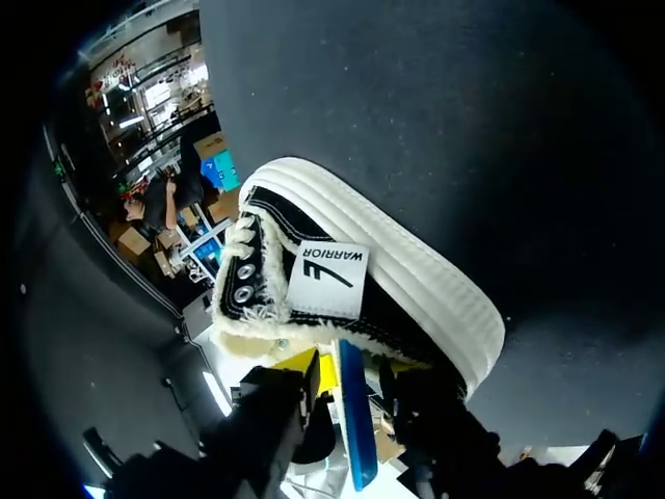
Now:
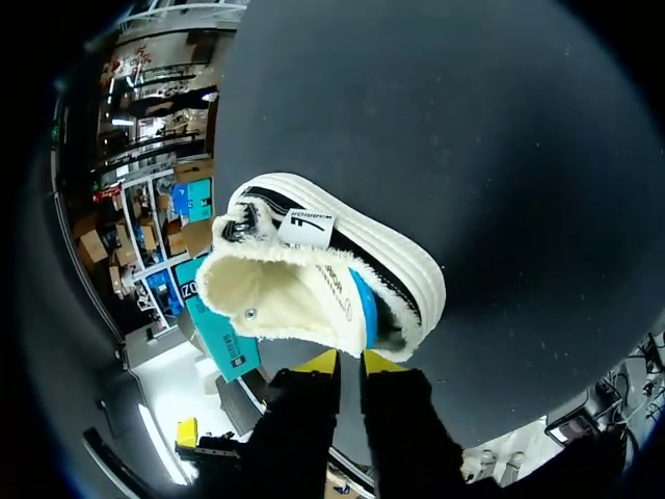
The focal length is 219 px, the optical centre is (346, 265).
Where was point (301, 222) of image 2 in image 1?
[319, 272]
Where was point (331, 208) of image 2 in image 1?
[362, 226]
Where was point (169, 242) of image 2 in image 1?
[210, 212]
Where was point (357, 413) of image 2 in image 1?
hidden
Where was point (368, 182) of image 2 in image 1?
[410, 185]
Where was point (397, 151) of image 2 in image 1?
[456, 142]
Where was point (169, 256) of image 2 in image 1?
[213, 225]
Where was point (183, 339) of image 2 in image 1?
hidden
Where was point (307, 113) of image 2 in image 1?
[299, 80]
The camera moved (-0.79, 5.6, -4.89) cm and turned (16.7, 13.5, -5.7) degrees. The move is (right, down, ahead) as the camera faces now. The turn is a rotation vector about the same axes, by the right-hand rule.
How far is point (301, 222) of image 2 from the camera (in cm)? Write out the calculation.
Same point in image 1: (319, 272)
Lens distortion: small
Without the rotation = (319, 272) rotated by (-16.7, -13.5, 5.7) degrees = (257, 335)
Parallax in y = 335 - 222 = 113 px
Pixels from centre = 335 - 265 = 70 px
Depth = (focal length * move down - pixels from centre * move ahead) / parallax = (219 * 5.6 - 70 * (-4.89)) / 113 = (1226.4 - (-342.3)) / 113 = 1568.7 / 113 = 13.9 cm
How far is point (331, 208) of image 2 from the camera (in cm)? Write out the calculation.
Same point in image 1: (362, 226)
Lens distortion: small
Without the rotation = (362, 226) rotated by (-16.7, -13.5, 5.7) degrees = (310, 290)
Parallax in y = 290 - 208 = 82 px
Pixels from centre = 290 - 265 = 25 px
Depth = (focal length * move down - pixels from centre * move ahead) / parallax = (219 * 5.6 - 25 * (-4.89)) / 82 = (1226.4 - (-122.25)) / 82 = 1348.65 / 82 = 16.4 cm
